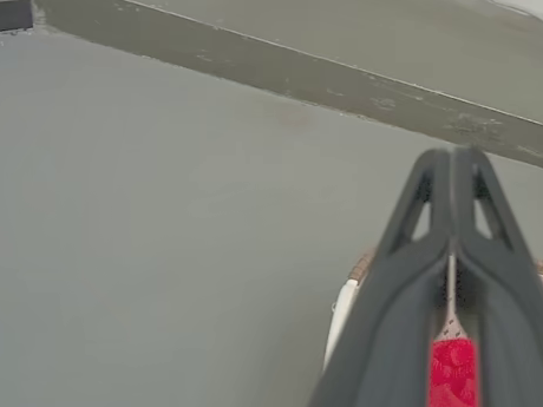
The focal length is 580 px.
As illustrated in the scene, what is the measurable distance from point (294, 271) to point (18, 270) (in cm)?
23.6

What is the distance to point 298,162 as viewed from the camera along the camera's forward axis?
2.280 ft

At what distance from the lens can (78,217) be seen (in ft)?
2.014

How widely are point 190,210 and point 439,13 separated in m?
0.495

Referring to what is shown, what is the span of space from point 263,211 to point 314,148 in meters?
0.118

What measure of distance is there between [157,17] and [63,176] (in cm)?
22.5

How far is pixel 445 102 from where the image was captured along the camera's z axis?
71.3 centimetres

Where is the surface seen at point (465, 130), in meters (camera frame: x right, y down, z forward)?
(0.252, -0.095, 0.734)

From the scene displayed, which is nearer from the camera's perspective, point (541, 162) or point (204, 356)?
point (204, 356)

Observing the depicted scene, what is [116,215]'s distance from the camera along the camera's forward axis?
0.620 meters

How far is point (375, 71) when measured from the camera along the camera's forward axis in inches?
28.22

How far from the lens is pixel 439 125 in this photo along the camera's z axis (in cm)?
74.2

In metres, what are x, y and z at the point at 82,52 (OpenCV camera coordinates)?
(-0.224, -0.185, 0.764)

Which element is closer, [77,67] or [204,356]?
[204,356]

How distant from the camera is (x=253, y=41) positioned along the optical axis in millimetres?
723

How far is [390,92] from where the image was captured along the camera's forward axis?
72.4 cm

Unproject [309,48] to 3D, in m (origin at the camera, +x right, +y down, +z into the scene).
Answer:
(0.045, -0.194, 0.726)

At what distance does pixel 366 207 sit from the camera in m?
0.664

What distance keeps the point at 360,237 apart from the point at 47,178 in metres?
0.314

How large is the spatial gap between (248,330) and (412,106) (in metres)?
0.354

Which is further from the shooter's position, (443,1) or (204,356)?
(443,1)
